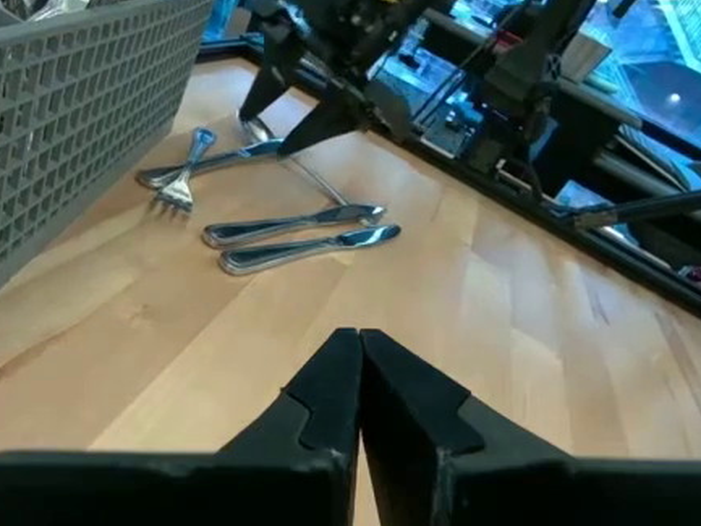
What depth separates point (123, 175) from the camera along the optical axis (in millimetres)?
360

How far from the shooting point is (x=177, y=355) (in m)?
0.257

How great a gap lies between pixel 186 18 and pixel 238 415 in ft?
0.901

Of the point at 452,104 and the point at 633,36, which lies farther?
the point at 633,36

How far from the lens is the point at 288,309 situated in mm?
331

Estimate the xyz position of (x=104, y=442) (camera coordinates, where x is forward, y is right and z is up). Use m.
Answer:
(0.204, -0.101, -0.074)

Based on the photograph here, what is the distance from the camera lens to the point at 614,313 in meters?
0.594

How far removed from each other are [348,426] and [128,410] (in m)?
0.188

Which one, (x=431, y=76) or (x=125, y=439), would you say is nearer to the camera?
(x=125, y=439)

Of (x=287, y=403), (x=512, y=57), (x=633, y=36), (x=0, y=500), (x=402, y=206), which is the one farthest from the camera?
(x=633, y=36)

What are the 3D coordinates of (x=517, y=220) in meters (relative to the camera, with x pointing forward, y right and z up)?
(0.692, 0.209, 0.054)

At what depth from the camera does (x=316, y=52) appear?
1.429ft

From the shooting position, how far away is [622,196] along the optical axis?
1041 mm

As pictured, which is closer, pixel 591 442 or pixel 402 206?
pixel 591 442

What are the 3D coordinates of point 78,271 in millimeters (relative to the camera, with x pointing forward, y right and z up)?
(268, -147, -4)

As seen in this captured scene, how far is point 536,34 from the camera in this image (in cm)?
63.2

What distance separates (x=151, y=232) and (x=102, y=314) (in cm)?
8.4

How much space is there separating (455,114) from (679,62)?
3.262 metres

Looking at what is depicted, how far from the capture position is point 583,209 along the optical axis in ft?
2.350

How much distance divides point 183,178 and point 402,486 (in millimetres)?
354

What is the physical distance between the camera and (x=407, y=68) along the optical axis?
1087 millimetres

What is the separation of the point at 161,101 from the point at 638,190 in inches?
36.53

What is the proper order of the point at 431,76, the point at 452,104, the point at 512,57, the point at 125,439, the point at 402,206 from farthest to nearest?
the point at 431,76 → the point at 452,104 → the point at 512,57 → the point at 402,206 → the point at 125,439
